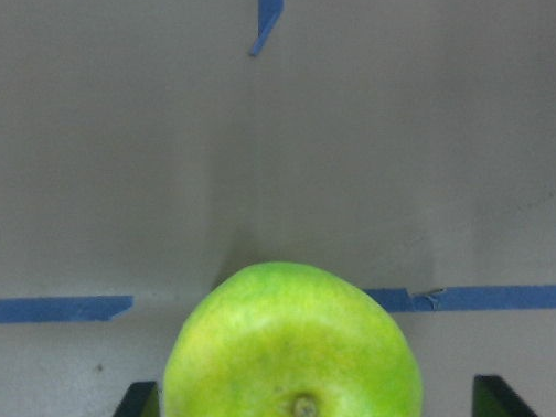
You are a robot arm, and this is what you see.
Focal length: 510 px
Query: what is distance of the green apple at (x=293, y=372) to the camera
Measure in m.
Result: 0.157 meters
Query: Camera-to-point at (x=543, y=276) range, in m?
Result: 0.210 meters
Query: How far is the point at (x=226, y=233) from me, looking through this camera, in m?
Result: 0.204 meters
